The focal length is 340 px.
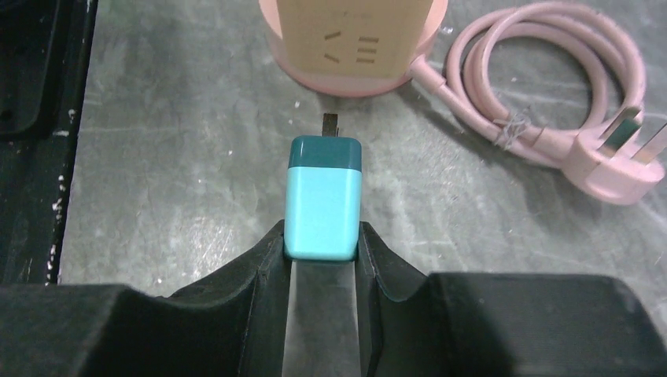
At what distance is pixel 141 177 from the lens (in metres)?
0.17

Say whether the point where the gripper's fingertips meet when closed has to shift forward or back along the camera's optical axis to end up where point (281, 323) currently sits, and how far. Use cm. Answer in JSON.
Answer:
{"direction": "back", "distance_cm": 4.5}

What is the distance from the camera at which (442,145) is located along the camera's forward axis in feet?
0.60

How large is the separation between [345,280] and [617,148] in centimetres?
13.2

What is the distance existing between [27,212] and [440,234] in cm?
20.4

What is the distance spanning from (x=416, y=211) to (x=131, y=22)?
201mm

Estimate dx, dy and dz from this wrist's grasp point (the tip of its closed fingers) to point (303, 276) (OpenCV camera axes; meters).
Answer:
(-0.012, 0.024, 0.012)

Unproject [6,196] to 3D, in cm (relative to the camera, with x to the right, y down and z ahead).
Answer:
(-16.5, 0.5, 16.8)

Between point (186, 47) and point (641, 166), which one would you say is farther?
point (186, 47)

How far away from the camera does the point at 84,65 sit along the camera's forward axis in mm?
194

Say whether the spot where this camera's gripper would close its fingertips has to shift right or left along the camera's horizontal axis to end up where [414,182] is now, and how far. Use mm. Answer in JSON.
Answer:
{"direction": "right", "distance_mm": 44}

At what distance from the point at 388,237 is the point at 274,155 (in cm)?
7.2

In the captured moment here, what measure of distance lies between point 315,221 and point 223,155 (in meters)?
0.09

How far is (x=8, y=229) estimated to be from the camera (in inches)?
6.42

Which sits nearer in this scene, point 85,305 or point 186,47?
point 85,305

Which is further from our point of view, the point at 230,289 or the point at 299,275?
the point at 299,275

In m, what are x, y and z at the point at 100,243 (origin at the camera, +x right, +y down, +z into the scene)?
(-0.116, 0.028, 0.164)

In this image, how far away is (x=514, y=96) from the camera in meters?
0.19

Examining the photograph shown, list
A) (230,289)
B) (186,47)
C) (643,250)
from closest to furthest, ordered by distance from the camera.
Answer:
(230,289), (643,250), (186,47)

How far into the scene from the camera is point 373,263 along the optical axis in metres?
0.10

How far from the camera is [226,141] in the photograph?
181 millimetres

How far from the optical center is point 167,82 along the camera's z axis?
192mm

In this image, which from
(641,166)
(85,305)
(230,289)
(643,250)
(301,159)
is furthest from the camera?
(643,250)

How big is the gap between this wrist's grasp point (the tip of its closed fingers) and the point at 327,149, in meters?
0.04

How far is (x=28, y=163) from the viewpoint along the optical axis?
0.17 meters

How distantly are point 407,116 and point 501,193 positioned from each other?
6.4cm

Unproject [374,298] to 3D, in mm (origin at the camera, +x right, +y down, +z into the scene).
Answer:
(7, 22, 66)
